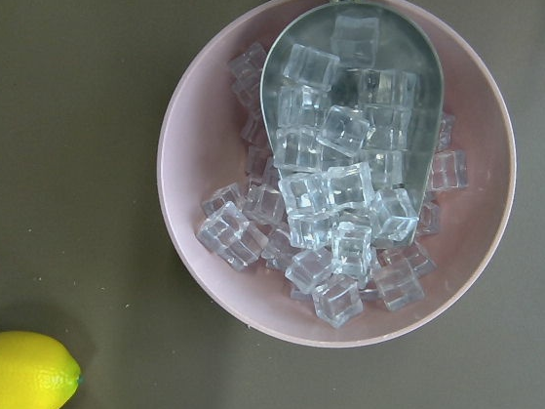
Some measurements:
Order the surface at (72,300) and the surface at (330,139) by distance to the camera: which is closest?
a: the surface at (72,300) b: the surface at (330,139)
b: the surface at (330,139)
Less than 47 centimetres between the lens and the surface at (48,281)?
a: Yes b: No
a: Yes
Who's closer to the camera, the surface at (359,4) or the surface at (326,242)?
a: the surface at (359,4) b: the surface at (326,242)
a: the surface at (359,4)
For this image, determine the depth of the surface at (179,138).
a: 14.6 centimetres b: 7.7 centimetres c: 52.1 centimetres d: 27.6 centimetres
d: 27.6 centimetres
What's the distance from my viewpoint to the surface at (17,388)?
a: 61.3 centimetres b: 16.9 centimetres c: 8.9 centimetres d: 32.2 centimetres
d: 32.2 centimetres
